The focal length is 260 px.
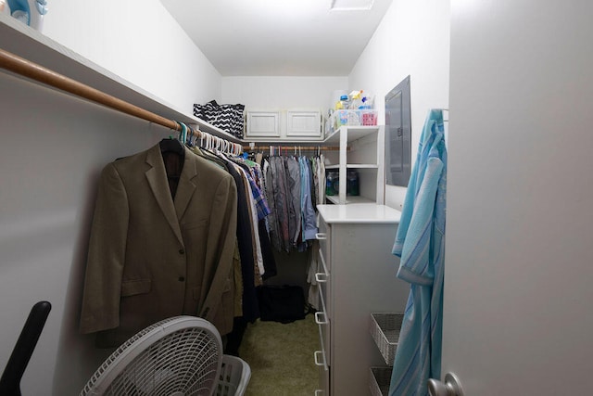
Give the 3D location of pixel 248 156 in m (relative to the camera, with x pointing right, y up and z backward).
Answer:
(-0.51, 0.44, -2.81)

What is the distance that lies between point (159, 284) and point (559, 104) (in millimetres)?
1284

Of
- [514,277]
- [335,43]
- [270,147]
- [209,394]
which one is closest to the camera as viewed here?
[514,277]

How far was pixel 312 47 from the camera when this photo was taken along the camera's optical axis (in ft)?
7.63

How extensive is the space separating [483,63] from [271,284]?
2.89 meters

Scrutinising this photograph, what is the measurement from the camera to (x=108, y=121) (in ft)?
3.84

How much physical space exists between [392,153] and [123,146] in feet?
5.08

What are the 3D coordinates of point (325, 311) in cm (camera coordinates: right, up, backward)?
(15, -58, -135)

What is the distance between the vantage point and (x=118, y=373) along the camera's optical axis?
68cm

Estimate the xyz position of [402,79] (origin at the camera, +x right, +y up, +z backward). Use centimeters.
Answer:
(64, 71, -158)

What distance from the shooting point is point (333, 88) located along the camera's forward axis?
3057 millimetres

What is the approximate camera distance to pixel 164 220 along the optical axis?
1.11m

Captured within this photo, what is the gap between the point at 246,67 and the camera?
2.77 metres

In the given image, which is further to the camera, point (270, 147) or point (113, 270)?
point (270, 147)

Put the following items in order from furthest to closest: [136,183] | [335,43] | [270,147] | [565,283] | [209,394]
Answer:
[270,147] → [335,43] → [136,183] → [209,394] → [565,283]

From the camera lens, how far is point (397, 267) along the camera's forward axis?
1.19 m

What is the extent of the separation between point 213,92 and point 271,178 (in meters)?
1.16

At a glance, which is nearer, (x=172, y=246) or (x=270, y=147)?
(x=172, y=246)

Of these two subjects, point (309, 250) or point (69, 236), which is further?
point (309, 250)

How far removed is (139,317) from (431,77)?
1.67 meters

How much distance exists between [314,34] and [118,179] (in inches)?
71.7

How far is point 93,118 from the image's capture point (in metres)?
1.08

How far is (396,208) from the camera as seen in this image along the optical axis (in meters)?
1.70
